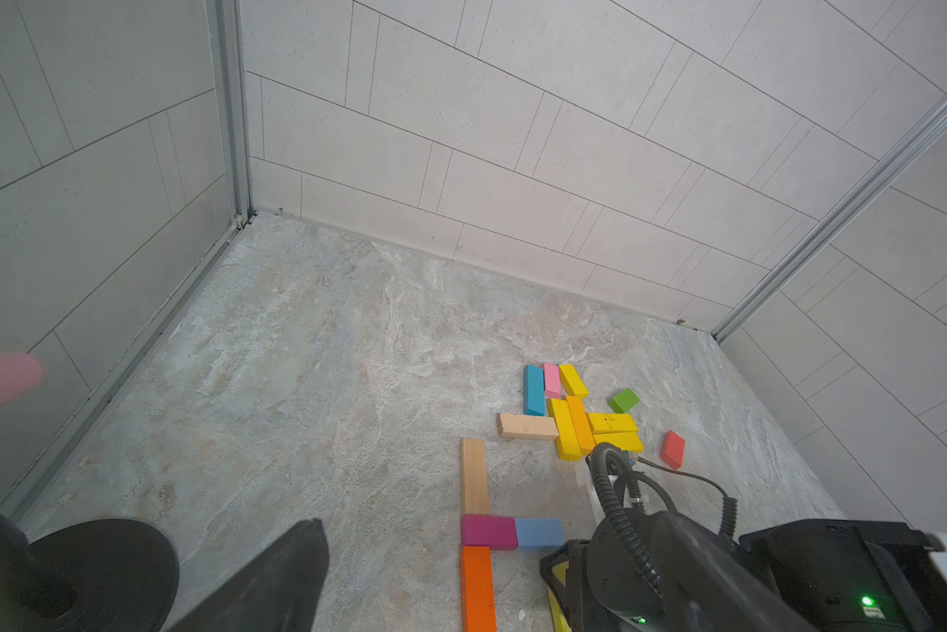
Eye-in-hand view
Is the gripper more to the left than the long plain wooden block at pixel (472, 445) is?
no
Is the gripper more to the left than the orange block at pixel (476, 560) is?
no
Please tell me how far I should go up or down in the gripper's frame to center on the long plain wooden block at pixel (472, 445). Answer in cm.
22.3 cm down
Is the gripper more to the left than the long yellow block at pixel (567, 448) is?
yes
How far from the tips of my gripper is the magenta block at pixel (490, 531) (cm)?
31.5 cm
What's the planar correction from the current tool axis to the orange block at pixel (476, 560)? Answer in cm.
1.5 cm left, then 25.7 cm down
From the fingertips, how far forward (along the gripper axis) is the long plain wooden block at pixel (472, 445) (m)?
0.264 m
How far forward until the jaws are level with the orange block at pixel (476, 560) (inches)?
6.0 in
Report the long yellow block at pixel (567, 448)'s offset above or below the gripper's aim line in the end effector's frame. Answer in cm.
26.4 cm down
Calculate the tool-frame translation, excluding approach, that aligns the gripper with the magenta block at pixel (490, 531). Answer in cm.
0.1 cm left, then 25.7 cm down
